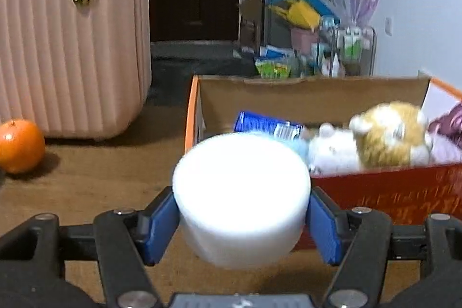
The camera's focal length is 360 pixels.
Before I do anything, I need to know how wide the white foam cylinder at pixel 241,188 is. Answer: 0.052 meters
